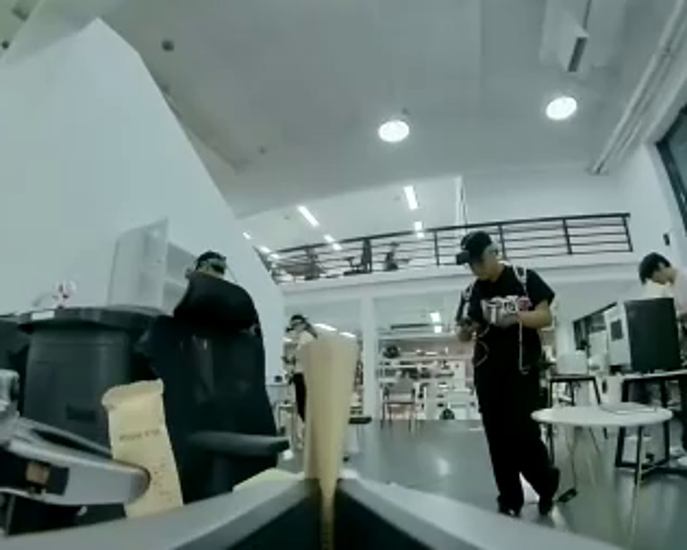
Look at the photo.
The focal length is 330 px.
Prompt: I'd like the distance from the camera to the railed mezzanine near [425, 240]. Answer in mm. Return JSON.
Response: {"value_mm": 6266}

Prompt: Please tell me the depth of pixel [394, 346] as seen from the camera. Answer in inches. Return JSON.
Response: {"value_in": 231.5}

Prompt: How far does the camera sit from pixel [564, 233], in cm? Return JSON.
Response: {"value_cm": 530.0}

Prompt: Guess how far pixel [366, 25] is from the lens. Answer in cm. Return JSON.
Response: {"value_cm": 439.9}

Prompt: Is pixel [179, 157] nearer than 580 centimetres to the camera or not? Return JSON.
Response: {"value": true}

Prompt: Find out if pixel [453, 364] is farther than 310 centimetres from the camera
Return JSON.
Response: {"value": true}

